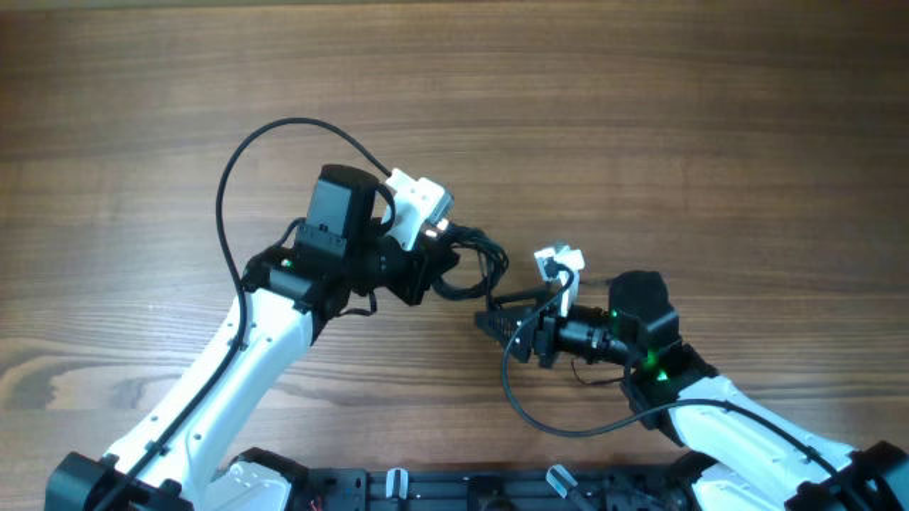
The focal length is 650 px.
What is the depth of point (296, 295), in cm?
54.6
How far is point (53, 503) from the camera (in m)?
0.41
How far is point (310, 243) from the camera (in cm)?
61.0
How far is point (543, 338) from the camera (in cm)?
75.3
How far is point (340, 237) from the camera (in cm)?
60.1
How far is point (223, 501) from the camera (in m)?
0.57
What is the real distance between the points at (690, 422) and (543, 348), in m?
0.19
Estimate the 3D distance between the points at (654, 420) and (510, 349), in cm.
17.2
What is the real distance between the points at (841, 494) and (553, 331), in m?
0.30
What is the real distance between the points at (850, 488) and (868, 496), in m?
0.02
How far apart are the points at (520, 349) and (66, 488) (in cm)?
45.4
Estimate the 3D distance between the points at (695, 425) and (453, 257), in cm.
32.3
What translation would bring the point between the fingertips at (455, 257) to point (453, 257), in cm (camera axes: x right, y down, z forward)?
-0.2, 0.0, -1.3
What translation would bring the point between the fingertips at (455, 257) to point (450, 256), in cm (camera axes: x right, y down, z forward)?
-0.5, -0.2, -2.0
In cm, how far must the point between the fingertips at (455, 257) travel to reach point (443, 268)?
2.7
